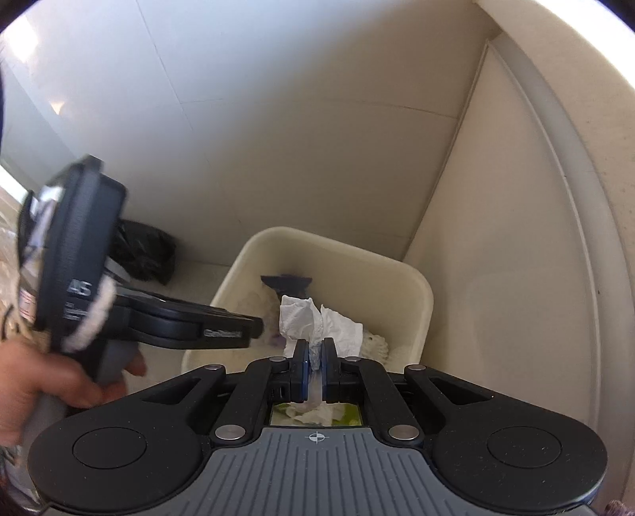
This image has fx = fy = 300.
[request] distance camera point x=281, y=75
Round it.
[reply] Roughly 25 centimetres.
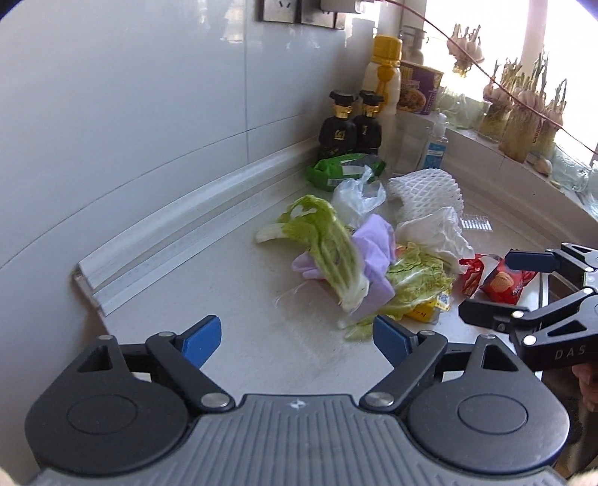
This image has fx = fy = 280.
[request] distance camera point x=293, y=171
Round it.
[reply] Roughly 42 centimetres.
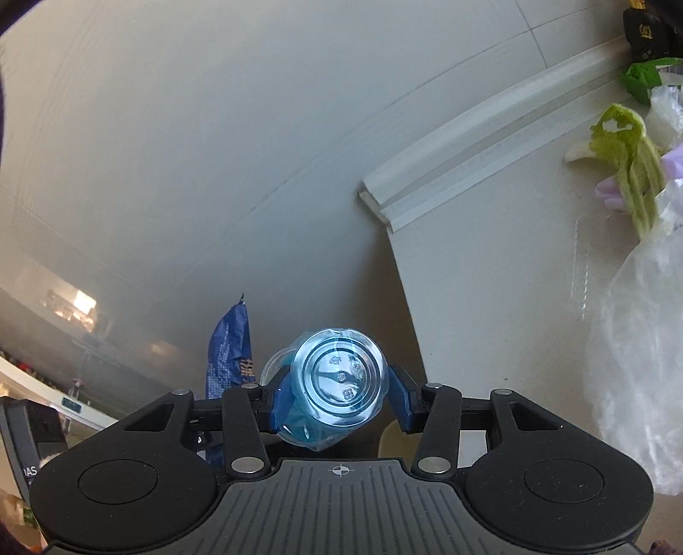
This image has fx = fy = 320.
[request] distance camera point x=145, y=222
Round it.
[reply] Roughly 33 centimetres.
